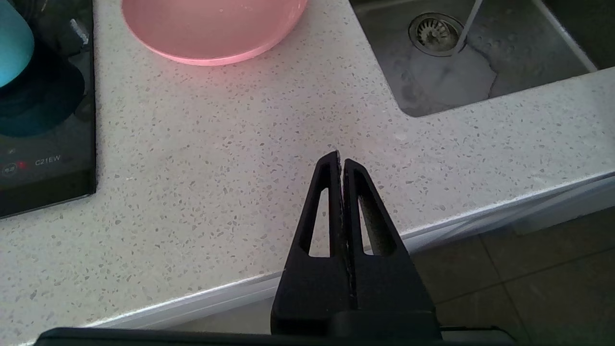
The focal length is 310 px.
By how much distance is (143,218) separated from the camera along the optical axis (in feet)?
0.869

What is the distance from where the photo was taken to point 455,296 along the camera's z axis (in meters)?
1.128

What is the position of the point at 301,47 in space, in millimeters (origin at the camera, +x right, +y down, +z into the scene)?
(-7, -138, 331)

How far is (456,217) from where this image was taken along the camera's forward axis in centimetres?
26.4

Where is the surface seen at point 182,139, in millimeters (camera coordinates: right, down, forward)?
(-118, -36, 291)

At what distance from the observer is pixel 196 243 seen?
0.258 meters

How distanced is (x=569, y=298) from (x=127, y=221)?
1.441 m

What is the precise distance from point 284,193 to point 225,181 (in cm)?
5.4

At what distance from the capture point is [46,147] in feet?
0.934

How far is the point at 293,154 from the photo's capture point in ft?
0.937

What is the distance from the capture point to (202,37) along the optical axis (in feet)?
1.092

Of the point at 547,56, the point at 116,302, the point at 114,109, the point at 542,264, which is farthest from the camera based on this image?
the point at 542,264

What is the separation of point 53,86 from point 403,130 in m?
0.347

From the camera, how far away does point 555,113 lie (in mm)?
300

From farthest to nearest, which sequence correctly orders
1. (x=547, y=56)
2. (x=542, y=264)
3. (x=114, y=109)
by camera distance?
(x=542, y=264)
(x=547, y=56)
(x=114, y=109)

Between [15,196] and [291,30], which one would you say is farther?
[291,30]

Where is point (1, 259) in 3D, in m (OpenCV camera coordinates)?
(-0.252, 0.067, 0.254)

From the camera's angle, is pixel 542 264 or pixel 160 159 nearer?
pixel 160 159

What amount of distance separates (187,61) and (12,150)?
0.590ft

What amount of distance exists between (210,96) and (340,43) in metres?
0.148

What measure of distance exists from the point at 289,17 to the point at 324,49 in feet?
0.159

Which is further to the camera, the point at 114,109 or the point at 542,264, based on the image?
the point at 542,264

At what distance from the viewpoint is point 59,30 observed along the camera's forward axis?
0.333 m
